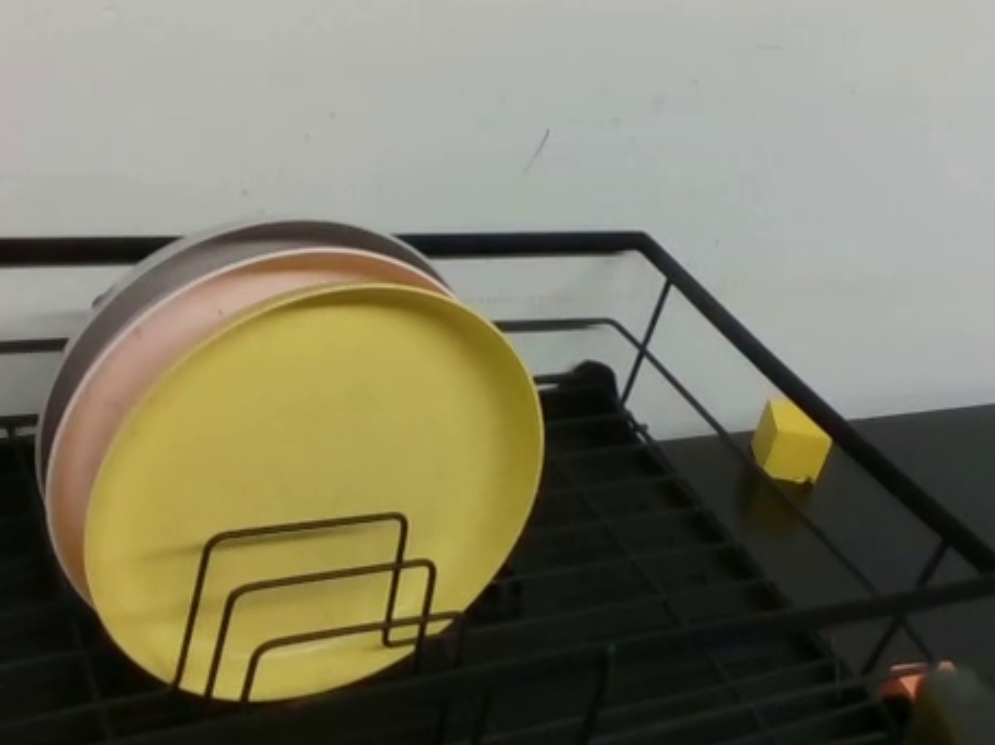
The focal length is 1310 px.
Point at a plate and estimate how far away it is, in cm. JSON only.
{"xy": [360, 399], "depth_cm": 56.5}
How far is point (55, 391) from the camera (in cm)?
52.3
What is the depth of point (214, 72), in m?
0.616
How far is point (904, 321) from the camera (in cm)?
91.7
